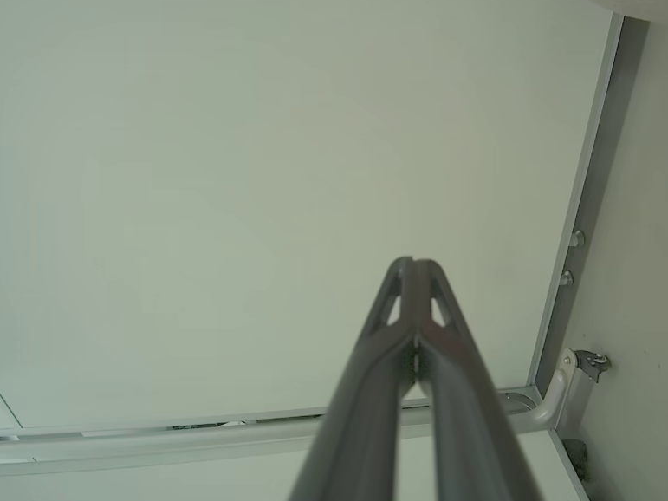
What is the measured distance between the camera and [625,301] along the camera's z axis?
73.9 cm

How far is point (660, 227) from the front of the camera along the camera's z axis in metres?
0.643

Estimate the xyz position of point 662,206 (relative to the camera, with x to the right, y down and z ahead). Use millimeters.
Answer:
(559, -78, 640)

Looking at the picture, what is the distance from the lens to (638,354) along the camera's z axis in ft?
2.274

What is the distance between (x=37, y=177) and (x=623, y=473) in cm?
116.7

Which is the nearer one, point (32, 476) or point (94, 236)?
point (94, 236)

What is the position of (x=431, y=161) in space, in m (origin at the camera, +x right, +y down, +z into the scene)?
(0.171, -0.158, 0.731)

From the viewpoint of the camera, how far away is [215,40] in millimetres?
641

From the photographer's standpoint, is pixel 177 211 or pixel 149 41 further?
pixel 177 211

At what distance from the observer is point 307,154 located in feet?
2.370

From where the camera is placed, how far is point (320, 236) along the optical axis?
789 mm

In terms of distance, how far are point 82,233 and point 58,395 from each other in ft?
1.333

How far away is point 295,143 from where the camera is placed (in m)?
0.714

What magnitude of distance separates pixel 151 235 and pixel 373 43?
0.487 metres

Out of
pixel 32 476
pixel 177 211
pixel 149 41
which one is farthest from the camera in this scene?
pixel 32 476

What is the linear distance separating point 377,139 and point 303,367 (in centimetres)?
51.4

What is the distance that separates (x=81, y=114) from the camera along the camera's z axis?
68.2 cm

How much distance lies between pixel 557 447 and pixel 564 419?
7.1cm

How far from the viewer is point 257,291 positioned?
83.9 centimetres

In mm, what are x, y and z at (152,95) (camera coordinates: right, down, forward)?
(-263, -227, 672)

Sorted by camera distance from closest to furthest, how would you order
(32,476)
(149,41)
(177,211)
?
(149,41) → (177,211) → (32,476)

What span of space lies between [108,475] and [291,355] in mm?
453

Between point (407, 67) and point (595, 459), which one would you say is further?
point (595, 459)
